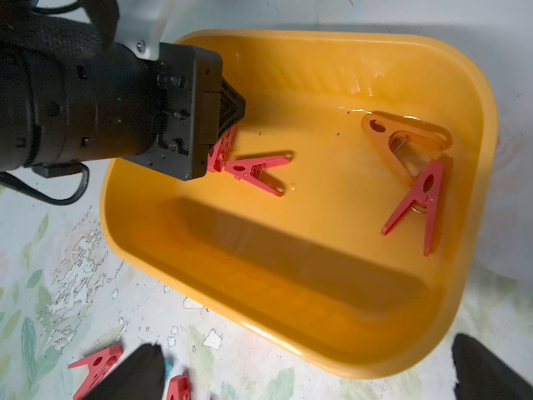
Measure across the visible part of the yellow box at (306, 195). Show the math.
Real span ≈ 17.1 cm
Edges: (238, 324), (393, 34)
Span in the image = sqrt((393 - 238)^2 + (324 - 34)^2) = 329 px
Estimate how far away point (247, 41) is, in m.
0.22
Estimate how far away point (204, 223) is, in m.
0.27
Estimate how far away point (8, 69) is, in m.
0.11
